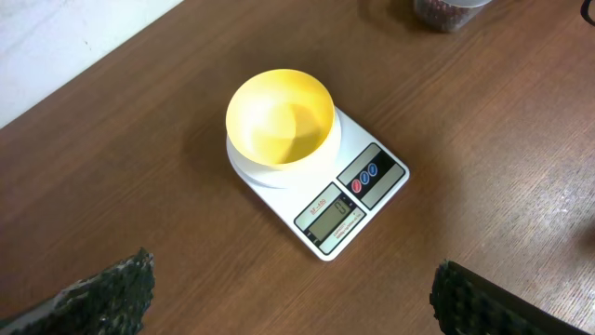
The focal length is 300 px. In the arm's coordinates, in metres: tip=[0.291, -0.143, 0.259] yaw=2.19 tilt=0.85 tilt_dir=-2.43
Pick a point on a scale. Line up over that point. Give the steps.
Scale: pixel (346, 205)
Going straight down, the gripper lands at: (320, 288)
Error right in the image ≈ 0.033 m
Error up in the image ≈ 0.091 m
Image right, in the arm's axes = (cos(yaw), sin(yaw)) = (cos(2.19), sin(2.19)) = (-0.580, 0.814)
Image up, in the arm's axes = (-sin(yaw), cos(yaw)) = (-0.814, -0.580)
Move = error right × image right + error up × image up = 0.033 × (-0.580, 0.814) + 0.091 × (-0.814, -0.580) = (-0.093, -0.026) m
New position = tip + move = (0.291, -0.143) + (-0.093, -0.026) = (0.198, -0.169) m
Distance to move = √((-0.093)² + (-0.026)²) = 0.097 m
Lined up already (within 0.02 m)? 0.097 ≥ 0.02, so no
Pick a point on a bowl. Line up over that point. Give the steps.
Bowl: pixel (280, 115)
Going straight down, the gripper lands at: (320, 288)
Error right in the image ≈ -0.045 m
Error up in the image ≈ 0.199 m
Image right, in the arm's axes = (cos(yaw), sin(yaw)) = (cos(2.19), sin(2.19)) = (-0.580, 0.814)
Image up, in the arm's axes = (-sin(yaw), cos(yaw)) = (-0.814, -0.580)
Move = error right × image right + error up × image up = -0.045 × (-0.580, 0.814) + 0.199 × (-0.814, -0.580) = (-0.136, -0.152) m
New position = tip + move = (0.291, -0.143) + (-0.136, -0.152) = (0.155, -0.295) m
Distance to move = √((-0.136)² + (-0.152)²) = 0.204 m
Lined up already (within 0.02 m)? 0.204 ≥ 0.02, so no
